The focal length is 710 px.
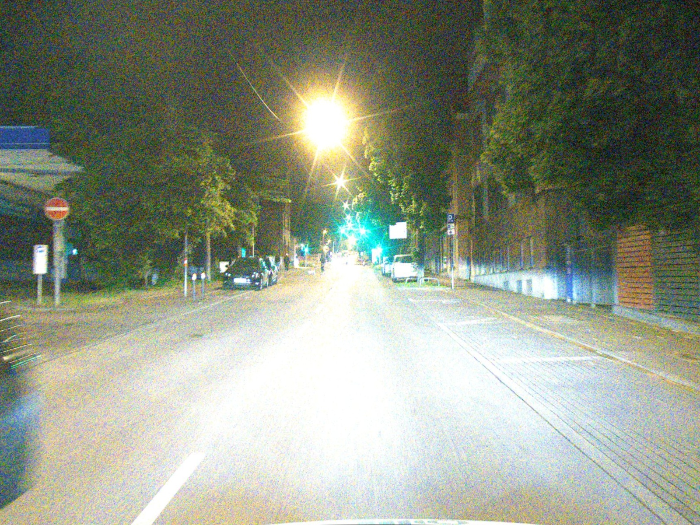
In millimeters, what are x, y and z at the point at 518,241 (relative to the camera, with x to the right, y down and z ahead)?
(6436, -766, 26702)

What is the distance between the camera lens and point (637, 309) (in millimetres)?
15536

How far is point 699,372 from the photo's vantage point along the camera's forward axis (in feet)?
27.8

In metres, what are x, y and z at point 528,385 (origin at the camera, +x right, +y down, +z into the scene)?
(2.15, 1.40, 8.43)

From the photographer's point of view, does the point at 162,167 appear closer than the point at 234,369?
No

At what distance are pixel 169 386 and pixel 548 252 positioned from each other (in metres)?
16.7

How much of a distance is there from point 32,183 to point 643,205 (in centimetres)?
2825

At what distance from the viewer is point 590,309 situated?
17.9 metres

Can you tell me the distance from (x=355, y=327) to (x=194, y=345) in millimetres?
3951

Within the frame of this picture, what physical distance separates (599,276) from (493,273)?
13167 mm

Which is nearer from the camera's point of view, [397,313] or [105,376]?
[105,376]

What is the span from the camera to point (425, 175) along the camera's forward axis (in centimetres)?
3216

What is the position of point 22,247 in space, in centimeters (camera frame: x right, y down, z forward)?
(-2086, -89, 4583)

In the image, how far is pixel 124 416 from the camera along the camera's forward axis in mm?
6691

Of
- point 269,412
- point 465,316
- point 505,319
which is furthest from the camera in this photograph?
point 465,316

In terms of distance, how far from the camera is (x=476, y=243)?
119ft

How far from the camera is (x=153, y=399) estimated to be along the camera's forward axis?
7.54m

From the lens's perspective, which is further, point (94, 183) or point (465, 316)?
point (94, 183)

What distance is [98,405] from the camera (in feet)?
24.1

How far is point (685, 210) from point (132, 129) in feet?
57.5

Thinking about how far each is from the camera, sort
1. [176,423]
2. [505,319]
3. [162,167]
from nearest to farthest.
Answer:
1. [176,423]
2. [505,319]
3. [162,167]

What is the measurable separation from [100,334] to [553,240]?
14572 mm

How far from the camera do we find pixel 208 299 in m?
23.6
